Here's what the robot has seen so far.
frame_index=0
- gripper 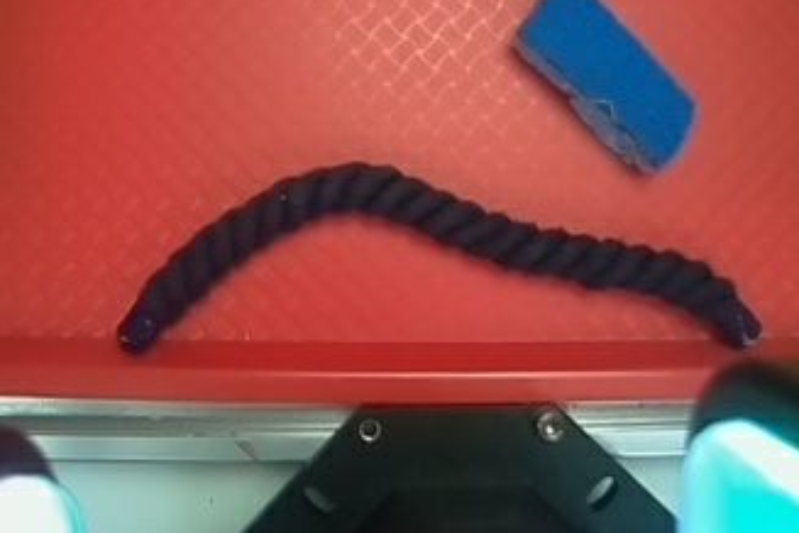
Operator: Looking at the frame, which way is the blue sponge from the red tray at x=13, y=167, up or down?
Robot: Up
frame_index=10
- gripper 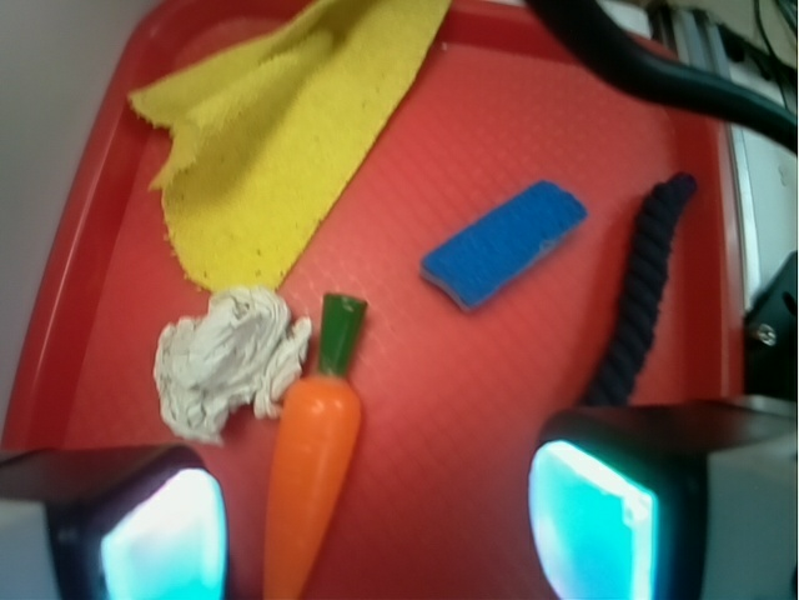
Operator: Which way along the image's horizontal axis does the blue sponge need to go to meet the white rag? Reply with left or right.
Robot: Left
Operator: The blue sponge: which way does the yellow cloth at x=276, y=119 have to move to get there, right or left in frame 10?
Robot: Right
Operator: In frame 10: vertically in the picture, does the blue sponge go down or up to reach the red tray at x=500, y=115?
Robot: Up
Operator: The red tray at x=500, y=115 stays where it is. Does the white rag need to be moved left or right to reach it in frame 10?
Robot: Right
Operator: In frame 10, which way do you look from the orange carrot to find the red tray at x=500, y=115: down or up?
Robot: Up
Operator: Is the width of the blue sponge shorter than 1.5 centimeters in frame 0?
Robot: No
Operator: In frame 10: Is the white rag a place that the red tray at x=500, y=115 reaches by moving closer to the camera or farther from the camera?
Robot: Closer
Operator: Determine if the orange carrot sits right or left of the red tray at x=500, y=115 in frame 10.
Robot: Left
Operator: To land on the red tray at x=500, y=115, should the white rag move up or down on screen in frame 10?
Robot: Up
